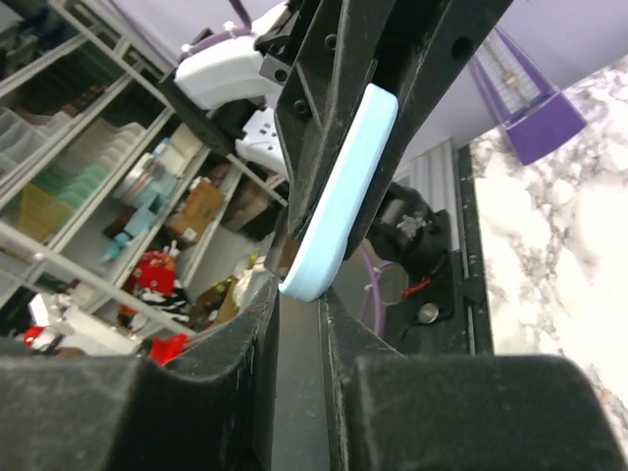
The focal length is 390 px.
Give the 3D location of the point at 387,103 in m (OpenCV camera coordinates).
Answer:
(0.022, -0.041, 0.118)

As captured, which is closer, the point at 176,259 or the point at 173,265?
the point at 173,265

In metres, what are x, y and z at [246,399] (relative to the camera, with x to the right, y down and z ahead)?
(-0.013, 0.029, 0.069)

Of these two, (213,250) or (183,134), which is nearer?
(183,134)

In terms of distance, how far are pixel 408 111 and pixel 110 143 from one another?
8.402 ft

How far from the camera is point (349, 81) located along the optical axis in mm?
122

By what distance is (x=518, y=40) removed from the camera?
0.59m

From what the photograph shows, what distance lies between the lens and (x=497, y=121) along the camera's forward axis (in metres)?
0.55

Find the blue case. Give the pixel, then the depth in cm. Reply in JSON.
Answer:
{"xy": [343, 187], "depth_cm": 11.3}

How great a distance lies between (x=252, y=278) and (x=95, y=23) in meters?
2.19

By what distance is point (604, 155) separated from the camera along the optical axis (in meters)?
0.47

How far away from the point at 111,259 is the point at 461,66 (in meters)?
2.48

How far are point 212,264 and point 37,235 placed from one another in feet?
3.60

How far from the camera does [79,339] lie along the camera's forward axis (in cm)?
95.9

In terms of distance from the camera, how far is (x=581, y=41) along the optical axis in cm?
57.1

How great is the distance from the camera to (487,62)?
49.3 cm

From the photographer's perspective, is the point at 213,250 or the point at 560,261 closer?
the point at 560,261

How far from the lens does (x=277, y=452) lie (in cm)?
57.2
